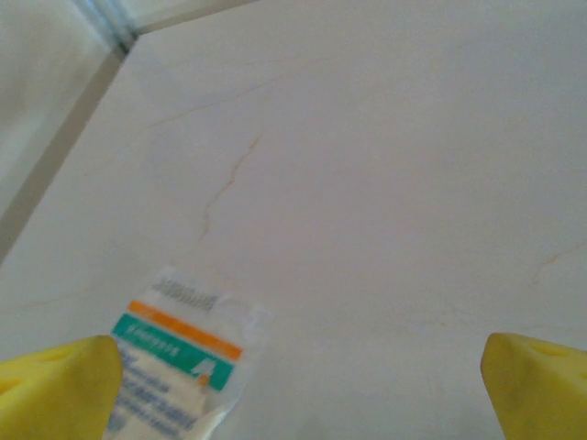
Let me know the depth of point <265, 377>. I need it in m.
0.172 m
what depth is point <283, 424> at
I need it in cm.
15.7 cm
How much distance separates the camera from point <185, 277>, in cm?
22.0 cm
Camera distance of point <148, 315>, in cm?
21.0 cm
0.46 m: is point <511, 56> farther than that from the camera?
nope
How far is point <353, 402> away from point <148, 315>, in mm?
126 mm
